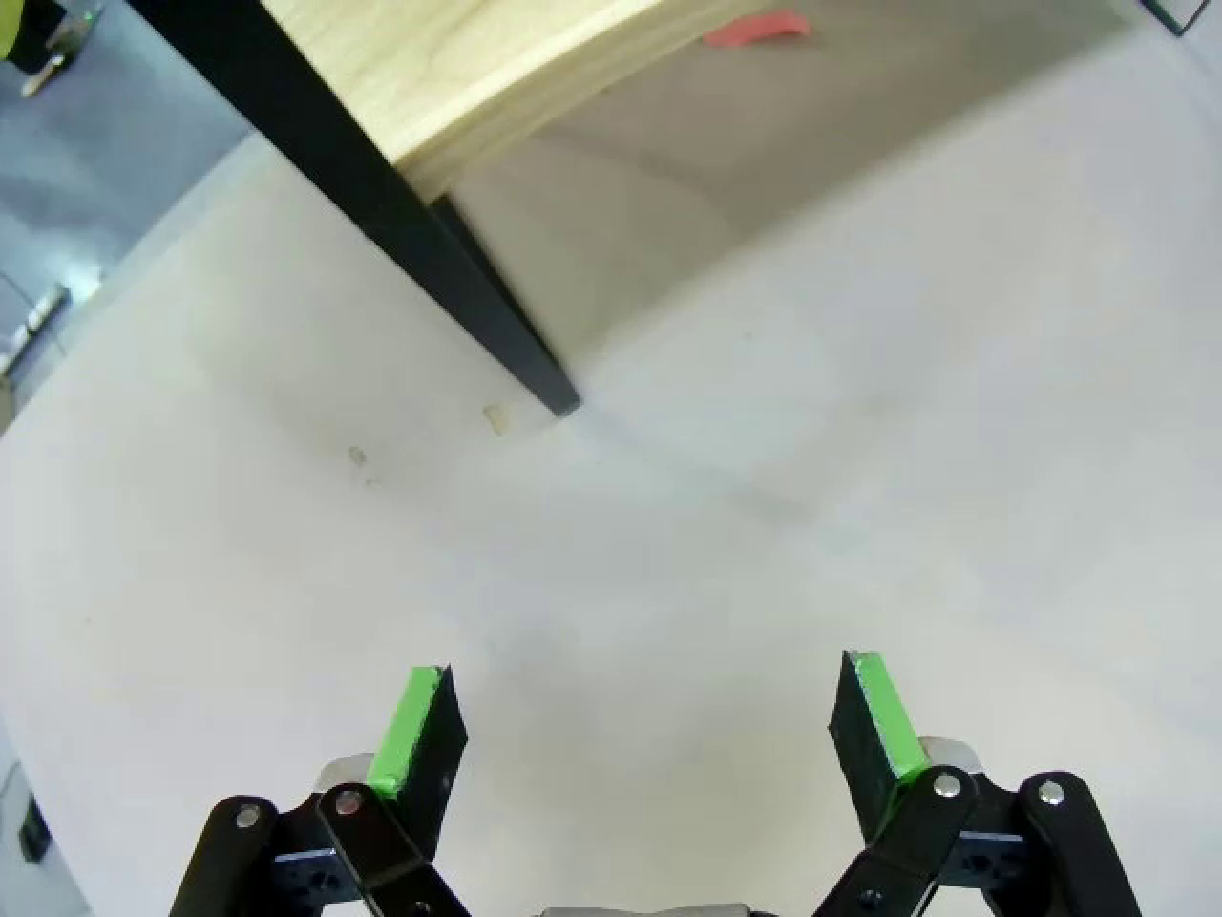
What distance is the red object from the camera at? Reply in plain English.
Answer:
Measured from the camera, the red object is 268 mm away.
